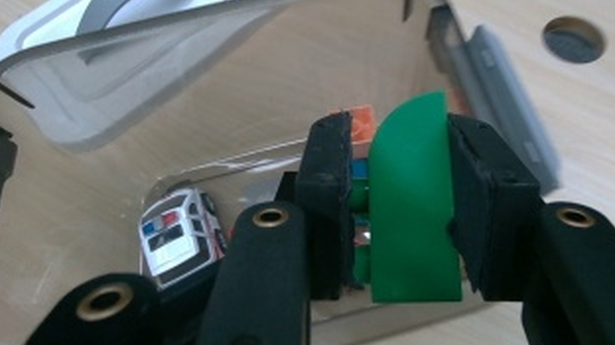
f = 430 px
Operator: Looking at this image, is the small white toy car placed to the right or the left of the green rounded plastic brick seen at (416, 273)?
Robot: left
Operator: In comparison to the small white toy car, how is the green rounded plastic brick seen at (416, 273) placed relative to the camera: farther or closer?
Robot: closer
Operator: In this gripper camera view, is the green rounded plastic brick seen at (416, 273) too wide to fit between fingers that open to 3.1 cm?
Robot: no
